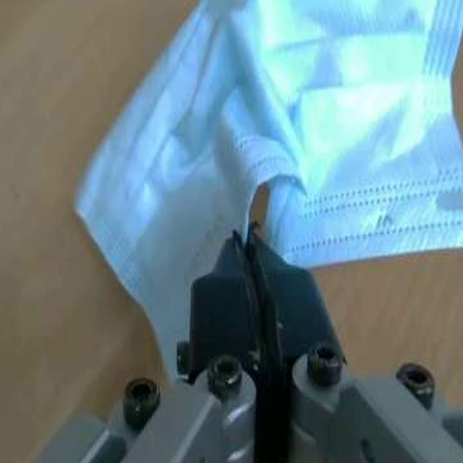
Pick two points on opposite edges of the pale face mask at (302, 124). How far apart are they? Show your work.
True span: about 17.6 cm
Opposite edges: (83, 217), (453, 61)
Span in pixels = sqrt((453 - 83)^2 + (217 - 61)^2) = 402 px
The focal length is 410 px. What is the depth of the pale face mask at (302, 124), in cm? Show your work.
Depth = focal length * true span / span in pixels = 410 * 17.6 / 402 = 18.0 cm
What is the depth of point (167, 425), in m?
0.07
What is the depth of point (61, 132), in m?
0.20
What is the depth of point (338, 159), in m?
0.17
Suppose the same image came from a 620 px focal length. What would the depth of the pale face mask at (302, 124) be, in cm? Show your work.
Depth = focal length * true span / span in pixels = 620 * 17.6 / 402 = 27.1 cm
